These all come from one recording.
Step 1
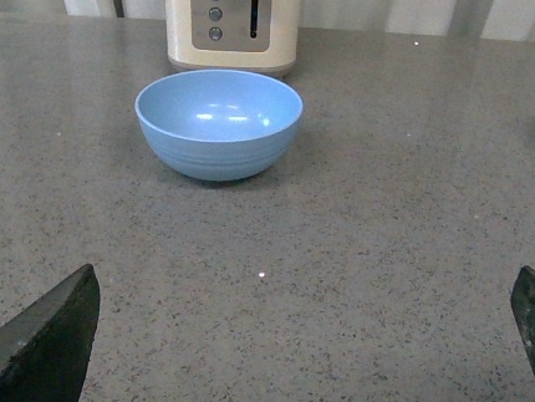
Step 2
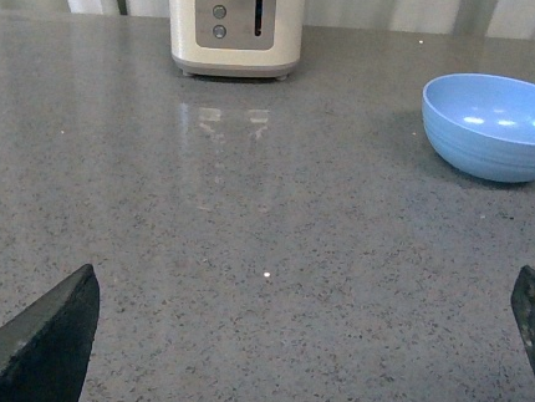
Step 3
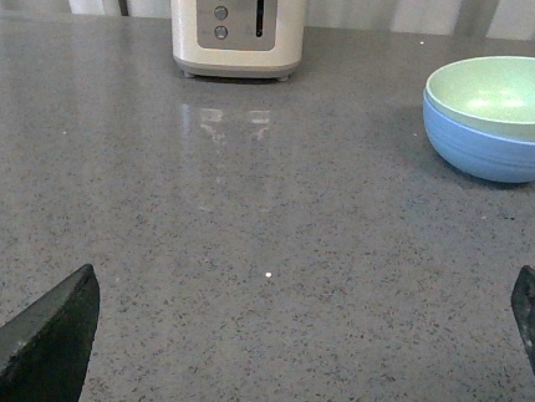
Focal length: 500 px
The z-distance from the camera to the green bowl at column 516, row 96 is forty-six centimetres.
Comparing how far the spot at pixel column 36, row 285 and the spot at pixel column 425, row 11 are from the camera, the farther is the spot at pixel column 425, row 11.
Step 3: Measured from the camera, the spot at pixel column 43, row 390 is eight centimetres away.
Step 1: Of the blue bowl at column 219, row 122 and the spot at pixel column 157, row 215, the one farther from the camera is the blue bowl at column 219, row 122.
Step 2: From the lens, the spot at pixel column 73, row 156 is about forty-three centimetres away.
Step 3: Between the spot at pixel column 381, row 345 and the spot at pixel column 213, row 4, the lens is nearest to the spot at pixel column 381, row 345.
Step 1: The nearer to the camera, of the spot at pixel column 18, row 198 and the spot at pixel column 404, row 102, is the spot at pixel column 18, row 198.
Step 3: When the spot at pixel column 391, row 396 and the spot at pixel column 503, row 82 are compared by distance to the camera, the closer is the spot at pixel column 391, row 396.
